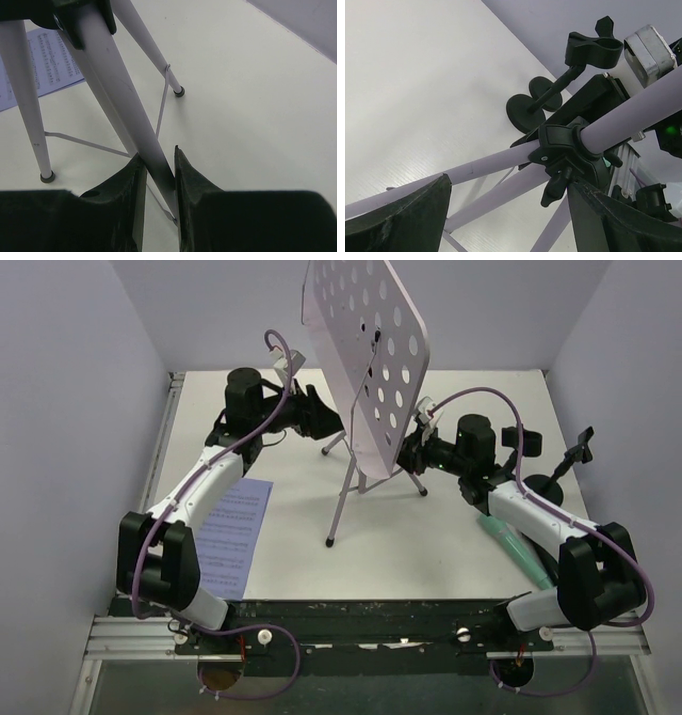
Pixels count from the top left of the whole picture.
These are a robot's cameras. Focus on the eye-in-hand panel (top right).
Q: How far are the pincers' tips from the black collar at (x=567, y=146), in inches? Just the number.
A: 1.7
